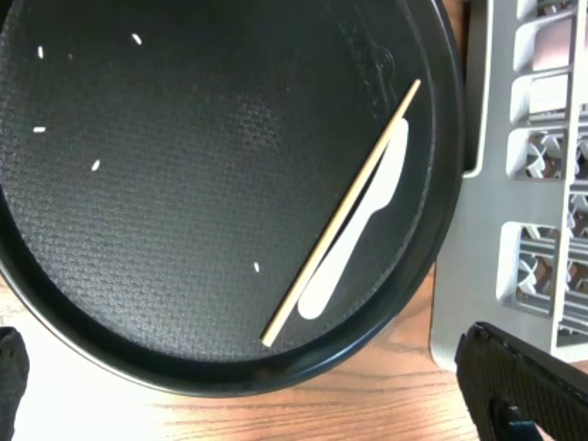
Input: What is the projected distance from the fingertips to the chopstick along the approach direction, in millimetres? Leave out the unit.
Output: 193
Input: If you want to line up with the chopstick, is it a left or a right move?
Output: right
